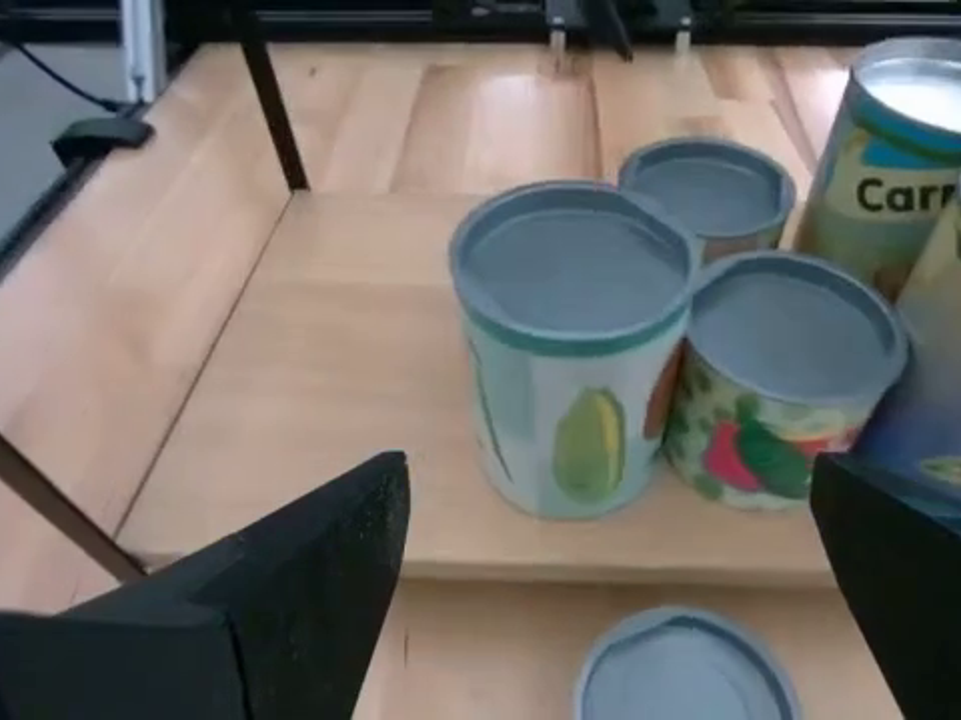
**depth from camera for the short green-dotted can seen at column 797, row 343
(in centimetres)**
19.1 centimetres

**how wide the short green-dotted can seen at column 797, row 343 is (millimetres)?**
52 millimetres

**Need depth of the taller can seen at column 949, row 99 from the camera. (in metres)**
0.202 metres

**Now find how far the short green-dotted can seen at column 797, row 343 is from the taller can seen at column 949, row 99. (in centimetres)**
9.5 centimetres

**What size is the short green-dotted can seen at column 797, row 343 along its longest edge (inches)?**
3.2 inches

